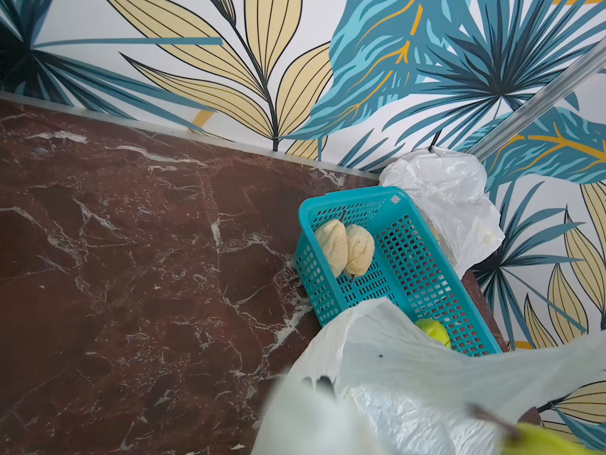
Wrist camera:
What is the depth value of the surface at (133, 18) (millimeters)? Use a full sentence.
The distance between the lens and the surface at (133, 18) is 349 millimeters.
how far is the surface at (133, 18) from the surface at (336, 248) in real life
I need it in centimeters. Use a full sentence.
In the real scene, the surface at (336, 248) and the surface at (133, 18) are separated by 37.4 centimeters, point to point.
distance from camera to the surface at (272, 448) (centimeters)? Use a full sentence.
The surface at (272, 448) is at a depth of 18.3 centimeters.
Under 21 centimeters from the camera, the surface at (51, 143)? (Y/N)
N
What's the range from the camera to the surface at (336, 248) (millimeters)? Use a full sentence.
From the viewpoint of this photo, the surface at (336, 248) is 405 millimeters away.
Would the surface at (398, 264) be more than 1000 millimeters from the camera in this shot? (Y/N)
N
